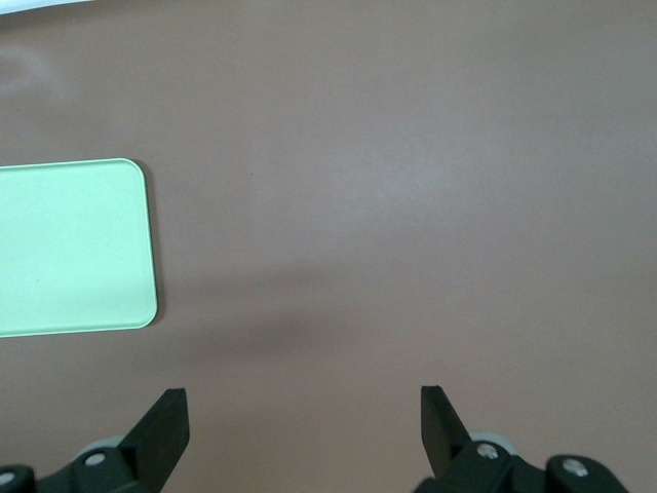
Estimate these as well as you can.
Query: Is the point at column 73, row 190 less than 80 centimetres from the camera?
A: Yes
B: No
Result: A
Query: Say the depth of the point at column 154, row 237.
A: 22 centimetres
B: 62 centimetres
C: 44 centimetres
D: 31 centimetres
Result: B
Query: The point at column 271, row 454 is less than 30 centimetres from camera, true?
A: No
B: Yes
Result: A
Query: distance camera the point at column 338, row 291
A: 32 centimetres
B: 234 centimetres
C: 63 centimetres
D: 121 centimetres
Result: C
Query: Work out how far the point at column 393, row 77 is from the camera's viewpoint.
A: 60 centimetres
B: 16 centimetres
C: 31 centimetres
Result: A
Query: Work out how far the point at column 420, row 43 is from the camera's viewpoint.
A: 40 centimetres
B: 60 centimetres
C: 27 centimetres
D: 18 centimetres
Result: B
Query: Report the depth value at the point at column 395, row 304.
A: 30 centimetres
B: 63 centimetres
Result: B
